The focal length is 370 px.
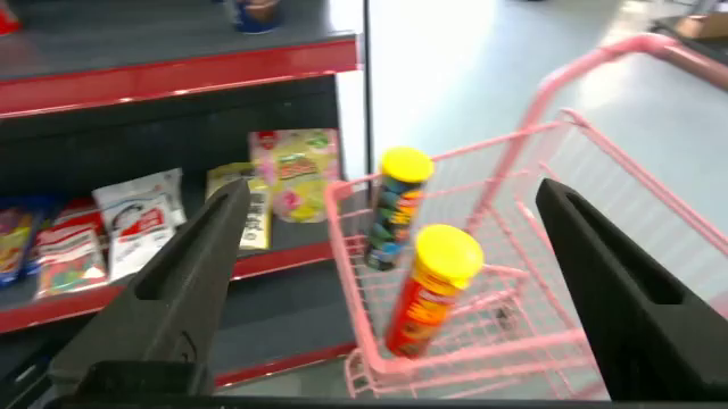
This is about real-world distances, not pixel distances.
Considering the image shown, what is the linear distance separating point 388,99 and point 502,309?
1.495 m

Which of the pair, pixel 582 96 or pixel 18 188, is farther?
pixel 582 96

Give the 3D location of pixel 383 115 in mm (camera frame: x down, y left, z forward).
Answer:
(-518, -127, 2152)

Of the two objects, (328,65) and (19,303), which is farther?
(19,303)

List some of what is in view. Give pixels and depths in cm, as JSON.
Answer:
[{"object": "yellow lid", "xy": [407, 165], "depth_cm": 49.2}]

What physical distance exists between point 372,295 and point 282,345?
1.043ft

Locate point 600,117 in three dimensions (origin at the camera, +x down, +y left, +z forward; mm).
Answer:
(-492, -1334, 2083)

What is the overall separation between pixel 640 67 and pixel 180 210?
303.0cm

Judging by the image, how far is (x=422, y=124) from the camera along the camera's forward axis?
210.1cm

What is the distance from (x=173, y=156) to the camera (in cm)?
89.0

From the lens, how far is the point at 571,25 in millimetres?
3165

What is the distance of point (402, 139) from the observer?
2.002 m

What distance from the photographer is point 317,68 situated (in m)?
0.493

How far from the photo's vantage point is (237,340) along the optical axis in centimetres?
104.4

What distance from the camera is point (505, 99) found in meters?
2.266

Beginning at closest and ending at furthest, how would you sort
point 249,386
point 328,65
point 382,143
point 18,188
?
point 328,65 < point 18,188 < point 249,386 < point 382,143

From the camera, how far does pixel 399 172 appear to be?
1.581 ft

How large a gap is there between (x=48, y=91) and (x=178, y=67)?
14.9cm
